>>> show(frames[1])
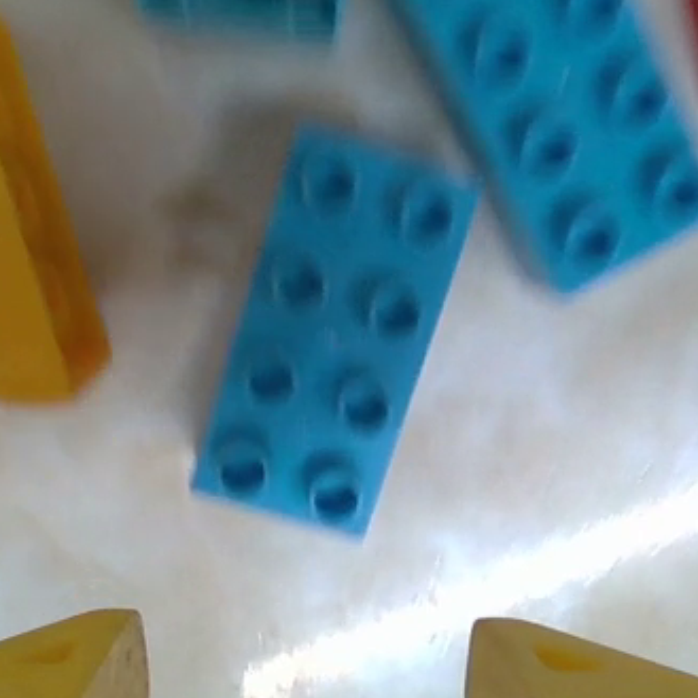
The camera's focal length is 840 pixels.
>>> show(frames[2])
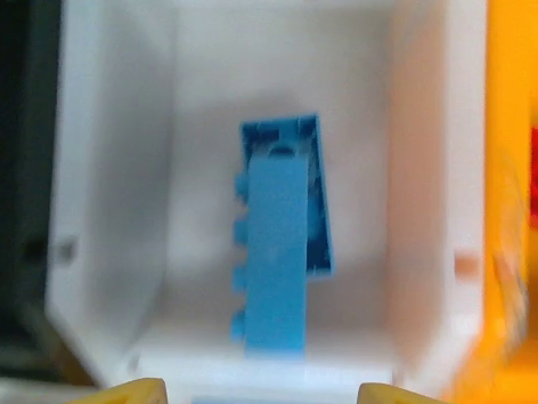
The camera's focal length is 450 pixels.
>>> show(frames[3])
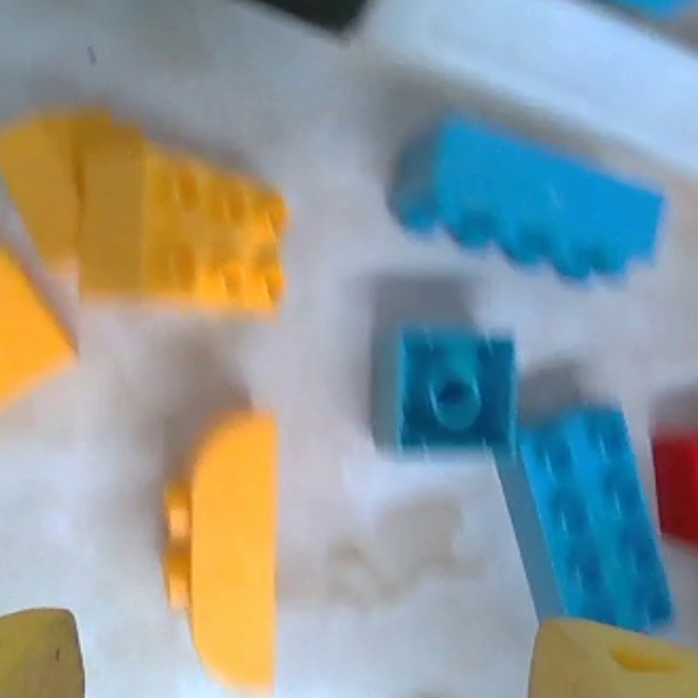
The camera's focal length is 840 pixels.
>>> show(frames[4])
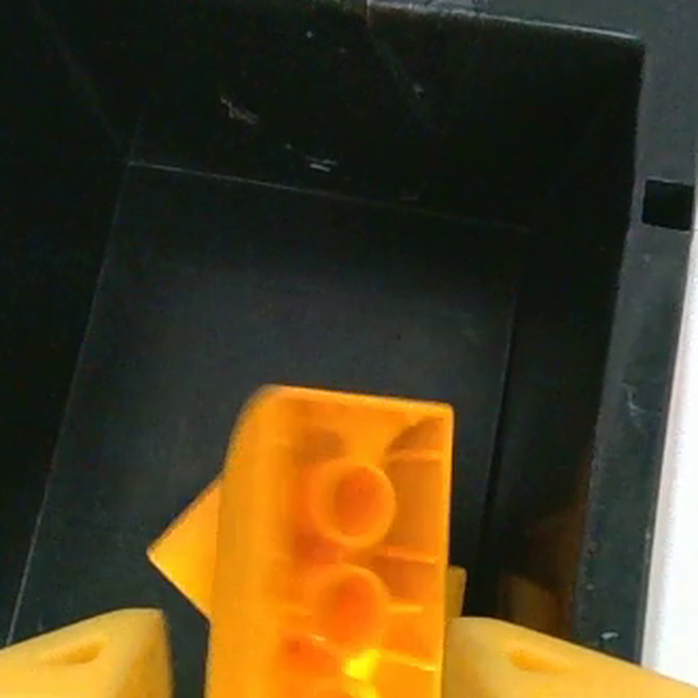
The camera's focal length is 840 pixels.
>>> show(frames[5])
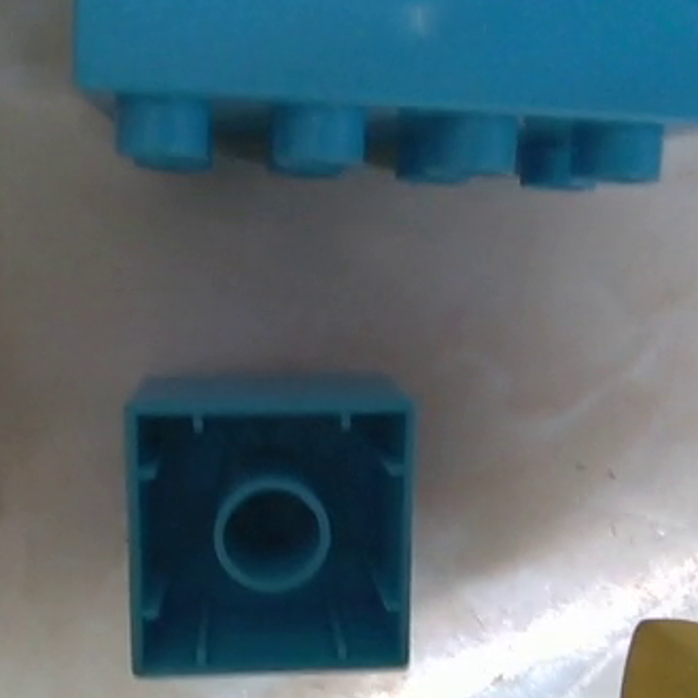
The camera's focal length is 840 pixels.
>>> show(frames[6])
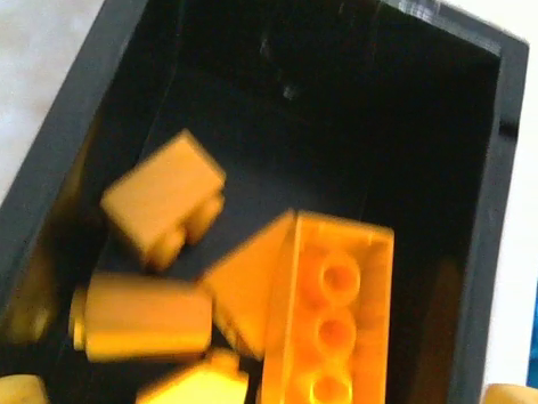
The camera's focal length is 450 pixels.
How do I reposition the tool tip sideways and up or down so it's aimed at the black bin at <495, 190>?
2.6 in to the right and 1.1 in up
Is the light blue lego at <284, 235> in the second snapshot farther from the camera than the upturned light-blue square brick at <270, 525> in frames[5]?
yes
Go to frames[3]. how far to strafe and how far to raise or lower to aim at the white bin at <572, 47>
2.4 in to the right and 2.0 in up
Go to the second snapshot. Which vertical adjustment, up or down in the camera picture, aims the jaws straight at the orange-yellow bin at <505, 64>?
up
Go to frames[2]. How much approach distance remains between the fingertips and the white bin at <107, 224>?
2.4 in
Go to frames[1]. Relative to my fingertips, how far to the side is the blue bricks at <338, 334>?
0.2 in to the right
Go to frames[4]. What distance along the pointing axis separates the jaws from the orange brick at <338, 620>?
0.9 in
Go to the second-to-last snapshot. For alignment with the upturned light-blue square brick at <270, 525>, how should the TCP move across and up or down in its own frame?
0.2 in to the left and 0.3 in up
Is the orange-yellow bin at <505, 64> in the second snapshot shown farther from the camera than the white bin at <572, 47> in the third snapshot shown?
no
